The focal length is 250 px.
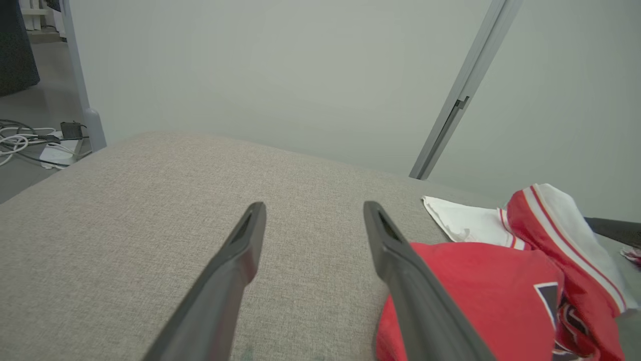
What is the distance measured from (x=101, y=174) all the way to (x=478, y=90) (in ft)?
2.570

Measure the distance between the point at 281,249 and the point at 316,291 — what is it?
50 mm

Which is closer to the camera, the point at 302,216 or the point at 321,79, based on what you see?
the point at 302,216

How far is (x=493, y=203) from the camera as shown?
0.445 metres

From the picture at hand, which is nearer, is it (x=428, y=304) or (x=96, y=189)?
(x=428, y=304)

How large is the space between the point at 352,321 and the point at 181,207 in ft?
0.633

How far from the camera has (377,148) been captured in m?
0.707

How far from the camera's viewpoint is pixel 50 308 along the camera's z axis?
149mm

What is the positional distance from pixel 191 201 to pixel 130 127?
0.618 metres

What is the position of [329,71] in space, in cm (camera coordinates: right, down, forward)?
(2.5, -25.9, 60.7)

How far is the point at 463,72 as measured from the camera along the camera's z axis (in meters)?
0.603

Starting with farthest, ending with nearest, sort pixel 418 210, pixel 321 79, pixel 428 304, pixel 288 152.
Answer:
pixel 321 79 > pixel 288 152 > pixel 418 210 > pixel 428 304

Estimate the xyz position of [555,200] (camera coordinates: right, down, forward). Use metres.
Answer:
(0.270, 0.028, 0.272)

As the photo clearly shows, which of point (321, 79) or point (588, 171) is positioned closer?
point (321, 79)

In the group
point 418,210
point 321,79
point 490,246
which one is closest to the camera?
point 490,246

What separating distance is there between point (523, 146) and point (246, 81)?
0.790 metres

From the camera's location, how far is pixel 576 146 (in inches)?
26.62

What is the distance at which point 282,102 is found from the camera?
64.8cm

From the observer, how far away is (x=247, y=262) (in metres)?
0.080

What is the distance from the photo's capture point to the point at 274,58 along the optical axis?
594mm

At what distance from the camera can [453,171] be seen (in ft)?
2.456

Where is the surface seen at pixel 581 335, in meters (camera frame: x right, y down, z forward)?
(0.219, 0.132, 0.189)

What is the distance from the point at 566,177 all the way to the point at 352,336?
0.929 meters
